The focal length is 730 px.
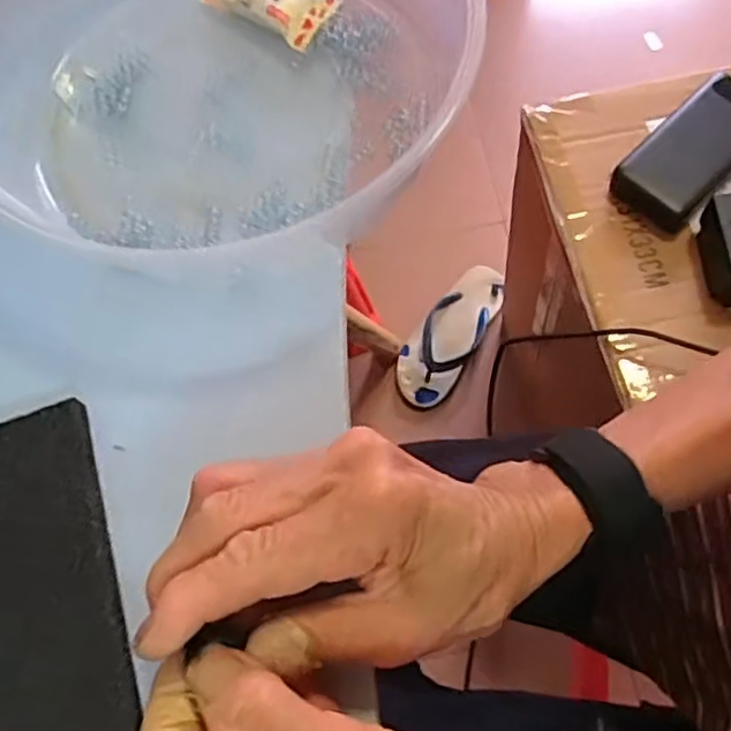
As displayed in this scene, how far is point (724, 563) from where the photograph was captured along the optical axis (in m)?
0.393

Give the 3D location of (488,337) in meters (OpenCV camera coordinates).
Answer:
(0.180, -0.042, 1.047)

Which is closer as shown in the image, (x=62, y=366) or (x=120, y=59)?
(x=62, y=366)

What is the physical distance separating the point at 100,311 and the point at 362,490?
172 mm

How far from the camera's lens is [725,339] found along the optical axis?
0.543 m

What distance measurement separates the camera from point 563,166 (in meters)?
0.621

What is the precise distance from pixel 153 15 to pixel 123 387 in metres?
0.202

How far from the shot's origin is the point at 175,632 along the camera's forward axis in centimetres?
22.8

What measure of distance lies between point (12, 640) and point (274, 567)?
0.387 ft

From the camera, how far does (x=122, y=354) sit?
13.03 inches

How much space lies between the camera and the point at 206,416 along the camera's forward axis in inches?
12.43

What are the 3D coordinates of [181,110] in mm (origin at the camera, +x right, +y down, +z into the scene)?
(-88, -125, 366)

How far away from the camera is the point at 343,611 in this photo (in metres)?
0.240

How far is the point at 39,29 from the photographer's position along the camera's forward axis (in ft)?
1.301

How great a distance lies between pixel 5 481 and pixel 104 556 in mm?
51

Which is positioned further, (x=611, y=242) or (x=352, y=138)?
(x=611, y=242)

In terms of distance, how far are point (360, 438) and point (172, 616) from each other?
0.076 m

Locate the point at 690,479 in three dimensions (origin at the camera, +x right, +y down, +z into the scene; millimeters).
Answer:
(124, 43, 269)

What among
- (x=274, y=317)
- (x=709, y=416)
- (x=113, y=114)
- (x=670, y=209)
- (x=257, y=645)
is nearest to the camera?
(x=257, y=645)

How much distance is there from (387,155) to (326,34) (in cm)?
7.9

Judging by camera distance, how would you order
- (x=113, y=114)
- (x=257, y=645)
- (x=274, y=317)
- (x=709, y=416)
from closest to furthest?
(x=257, y=645) < (x=709, y=416) < (x=274, y=317) < (x=113, y=114)

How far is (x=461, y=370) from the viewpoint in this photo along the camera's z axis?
102.6cm

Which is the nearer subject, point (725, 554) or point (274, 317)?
point (274, 317)
